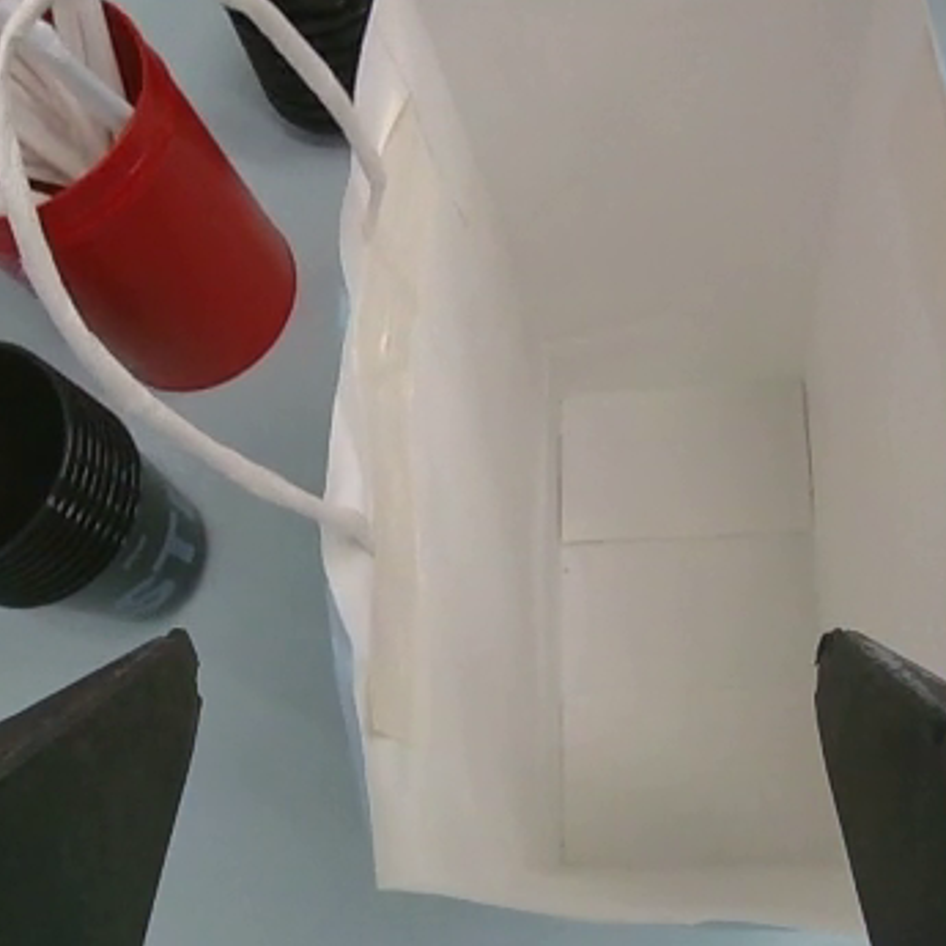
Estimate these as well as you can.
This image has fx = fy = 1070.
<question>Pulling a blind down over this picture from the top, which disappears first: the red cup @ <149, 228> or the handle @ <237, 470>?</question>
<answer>the red cup</answer>
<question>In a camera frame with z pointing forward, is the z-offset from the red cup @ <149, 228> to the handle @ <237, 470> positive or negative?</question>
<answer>negative</answer>
